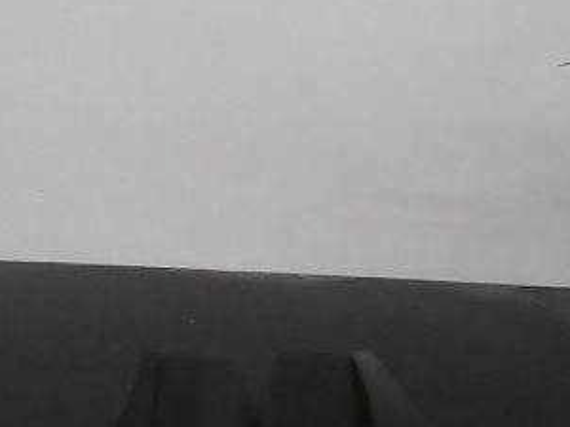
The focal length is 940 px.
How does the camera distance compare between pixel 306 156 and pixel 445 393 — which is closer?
pixel 445 393

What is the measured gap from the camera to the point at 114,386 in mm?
633

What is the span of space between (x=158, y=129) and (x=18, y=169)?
13.3cm

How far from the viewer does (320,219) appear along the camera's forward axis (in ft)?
2.829

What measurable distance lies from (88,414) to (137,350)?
0.103 meters

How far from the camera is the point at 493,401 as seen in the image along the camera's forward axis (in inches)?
25.80

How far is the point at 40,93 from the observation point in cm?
81.3

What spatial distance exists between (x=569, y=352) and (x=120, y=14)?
457 millimetres

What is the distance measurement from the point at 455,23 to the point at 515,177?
15.2 cm

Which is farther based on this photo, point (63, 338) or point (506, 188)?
point (506, 188)

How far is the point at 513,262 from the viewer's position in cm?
88.4

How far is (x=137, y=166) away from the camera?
0.839 m

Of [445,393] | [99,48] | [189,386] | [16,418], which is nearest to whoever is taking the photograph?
[189,386]

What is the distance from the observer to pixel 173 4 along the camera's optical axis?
78.9 centimetres

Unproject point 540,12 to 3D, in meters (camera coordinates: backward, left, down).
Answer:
(-0.801, -0.216, -0.171)

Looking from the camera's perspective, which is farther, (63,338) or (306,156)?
(306,156)

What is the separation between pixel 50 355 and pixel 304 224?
0.920 ft

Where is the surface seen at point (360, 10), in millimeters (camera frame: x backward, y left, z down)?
(-795, -63, -173)

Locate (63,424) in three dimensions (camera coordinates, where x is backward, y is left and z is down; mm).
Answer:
(-581, 136, 130)

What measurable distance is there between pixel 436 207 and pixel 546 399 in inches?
9.53

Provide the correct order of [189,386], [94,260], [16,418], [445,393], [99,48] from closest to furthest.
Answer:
[189,386]
[16,418]
[445,393]
[99,48]
[94,260]

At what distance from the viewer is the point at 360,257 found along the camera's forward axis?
87.7cm

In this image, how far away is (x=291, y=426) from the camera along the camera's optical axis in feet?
0.333
